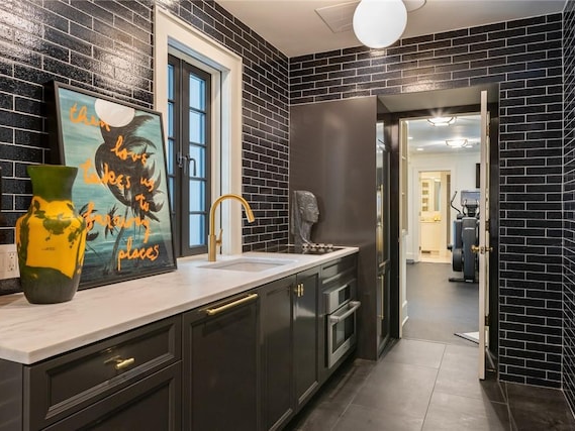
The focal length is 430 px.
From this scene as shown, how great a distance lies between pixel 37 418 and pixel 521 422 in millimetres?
2461

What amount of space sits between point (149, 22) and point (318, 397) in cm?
232

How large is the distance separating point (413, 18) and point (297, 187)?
1.47 meters

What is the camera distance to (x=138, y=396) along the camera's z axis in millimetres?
1185

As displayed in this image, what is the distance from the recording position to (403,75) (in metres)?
3.23

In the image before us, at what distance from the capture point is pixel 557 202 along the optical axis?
9.36 feet

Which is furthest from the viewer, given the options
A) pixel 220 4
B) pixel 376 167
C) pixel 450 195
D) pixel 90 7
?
pixel 450 195

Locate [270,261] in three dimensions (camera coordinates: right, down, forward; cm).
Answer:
(-10, 28, 256)

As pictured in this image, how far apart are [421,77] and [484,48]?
438 millimetres

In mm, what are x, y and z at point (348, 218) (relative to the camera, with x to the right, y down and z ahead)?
(474, 24, 3358)

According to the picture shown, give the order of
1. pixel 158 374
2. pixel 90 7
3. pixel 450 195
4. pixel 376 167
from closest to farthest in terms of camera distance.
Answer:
1. pixel 158 374
2. pixel 90 7
3. pixel 376 167
4. pixel 450 195

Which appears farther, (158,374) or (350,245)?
(350,245)

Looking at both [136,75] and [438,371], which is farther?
[438,371]

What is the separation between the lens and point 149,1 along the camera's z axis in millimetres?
2071

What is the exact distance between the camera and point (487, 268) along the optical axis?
303 centimetres

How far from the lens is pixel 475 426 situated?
91.5 inches

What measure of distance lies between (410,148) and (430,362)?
635 centimetres

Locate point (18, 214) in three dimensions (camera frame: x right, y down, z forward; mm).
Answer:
(-938, -4, 1454)

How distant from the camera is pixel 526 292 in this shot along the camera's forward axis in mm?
2921

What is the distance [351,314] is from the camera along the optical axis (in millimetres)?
3065

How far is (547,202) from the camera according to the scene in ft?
9.44

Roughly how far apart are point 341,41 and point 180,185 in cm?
172

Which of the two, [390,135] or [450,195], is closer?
[390,135]
